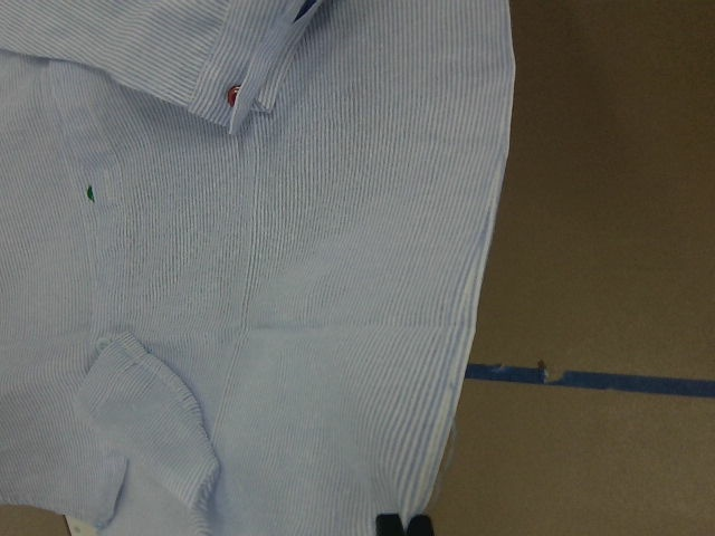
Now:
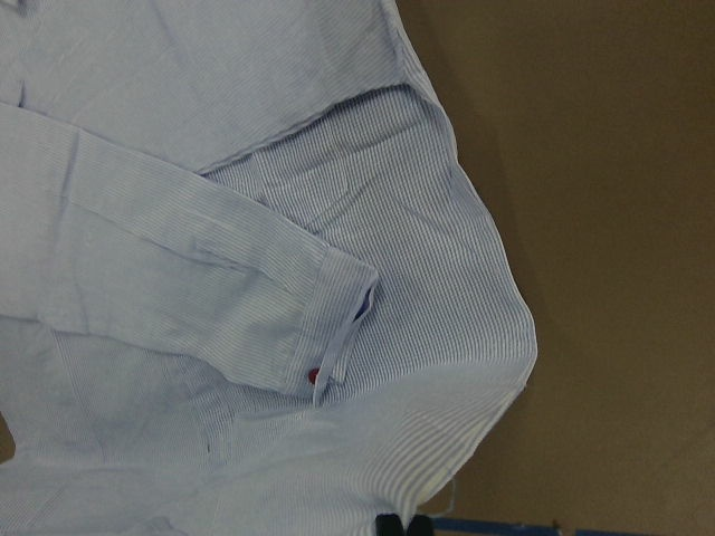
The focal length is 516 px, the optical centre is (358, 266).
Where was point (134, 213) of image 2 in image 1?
out of view
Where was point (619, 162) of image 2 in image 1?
out of view
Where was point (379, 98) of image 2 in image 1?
out of view
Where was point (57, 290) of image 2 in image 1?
out of view
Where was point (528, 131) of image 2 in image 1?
out of view
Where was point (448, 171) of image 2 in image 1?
out of view
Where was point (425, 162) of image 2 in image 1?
out of view
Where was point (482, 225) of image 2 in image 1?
out of view
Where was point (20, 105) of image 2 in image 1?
out of view
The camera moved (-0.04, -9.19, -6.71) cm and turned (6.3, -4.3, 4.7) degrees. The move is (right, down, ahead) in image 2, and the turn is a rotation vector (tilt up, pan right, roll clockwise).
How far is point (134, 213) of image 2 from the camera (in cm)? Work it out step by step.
In image 1: out of view, so can't triangulate
Depth ≈ 40.8 cm
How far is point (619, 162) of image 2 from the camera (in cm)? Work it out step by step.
In image 1: out of view, so can't triangulate
Depth ≈ 28.6 cm
